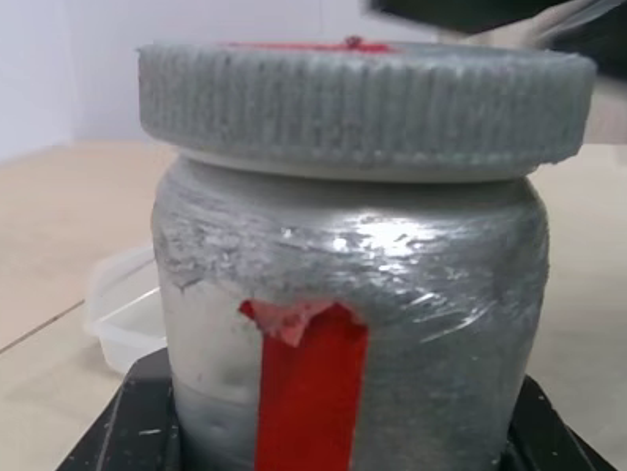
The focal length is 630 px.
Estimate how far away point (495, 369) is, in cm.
6.1
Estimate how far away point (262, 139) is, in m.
0.055
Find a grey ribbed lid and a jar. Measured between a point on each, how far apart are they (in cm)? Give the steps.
Grey ribbed lid: pixel (469, 113), depth ≈ 5.3 cm
Jar: pixel (351, 236), depth ≈ 5.6 cm
Gap in the image plane ≈ 1.4 cm
Depth gap = 5.6 - 5.3 = 0.3 cm
Distance = √(gap in the image plane² + depth gap²) = √(1.4² + 0.3²) = 1.4 cm
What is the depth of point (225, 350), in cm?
6.2
